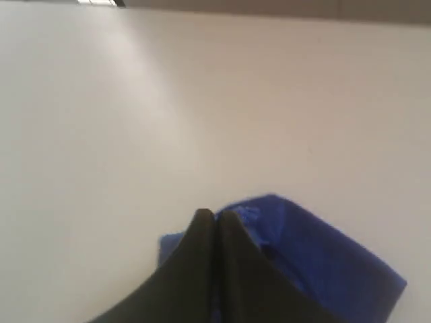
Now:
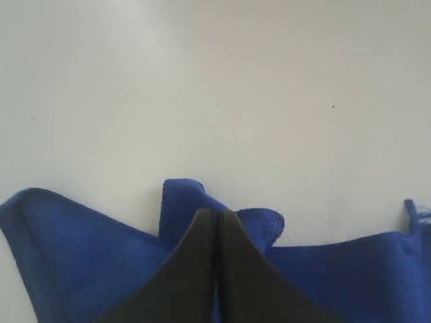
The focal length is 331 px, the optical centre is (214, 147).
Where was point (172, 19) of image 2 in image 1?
[198, 102]
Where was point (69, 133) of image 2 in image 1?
[129, 178]
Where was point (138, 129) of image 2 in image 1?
[177, 172]
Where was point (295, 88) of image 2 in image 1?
[283, 138]
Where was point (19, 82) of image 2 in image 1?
[93, 148]
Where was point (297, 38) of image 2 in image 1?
[282, 107]
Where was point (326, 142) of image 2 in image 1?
[306, 171]
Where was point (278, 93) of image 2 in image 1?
[272, 142]
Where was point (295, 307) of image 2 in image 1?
on the gripper
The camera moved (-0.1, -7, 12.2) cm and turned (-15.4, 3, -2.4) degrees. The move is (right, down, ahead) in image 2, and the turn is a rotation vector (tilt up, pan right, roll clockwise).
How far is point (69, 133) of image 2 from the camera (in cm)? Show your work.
Same point in image 1: (129, 178)
Lens distortion: small
Without the rotation = (129, 178) rotated by (15.4, -3, 2.4) degrees = (110, 84)
Parallax in y = 84 − 133 = -49 px
Pixels from centre = 84 − 147 = -63 px
Depth = (focal length × move down − pixels from centre × move ahead) / parallax = (331 × (-7) − (-63) × 12.2) / (-49) = (-2317 − (-768.6)) / (-49) = -1548.4 / (-49) = 31.6 cm
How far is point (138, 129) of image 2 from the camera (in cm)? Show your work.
Same point in image 1: (177, 172)
Lens distortion: small
Without the rotation = (177, 172) rotated by (15.4, -3, 2.4) degrees = (159, 80)
Parallax in y = 80 − 129 = -49 px
Pixels from centre = 80 − 147 = -67 px
Depth = (focal length × move down − pixels from centre × move ahead) / parallax = (331 × (-7) − (-67) × 12.2) / (-49) = (-2317 − (-817.4)) / (-49) = -1499.6 / (-49) = 30.6 cm
